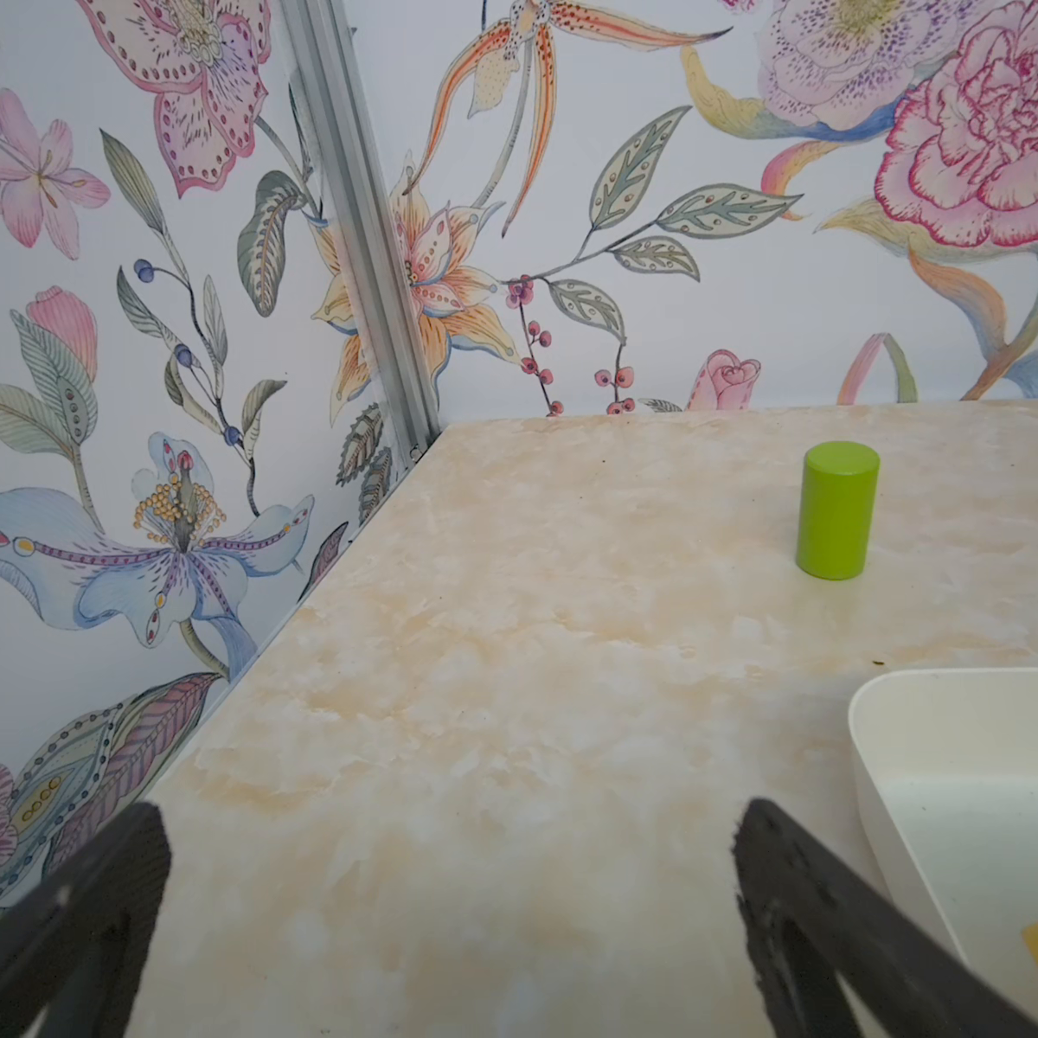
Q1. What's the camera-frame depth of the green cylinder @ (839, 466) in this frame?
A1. 261mm

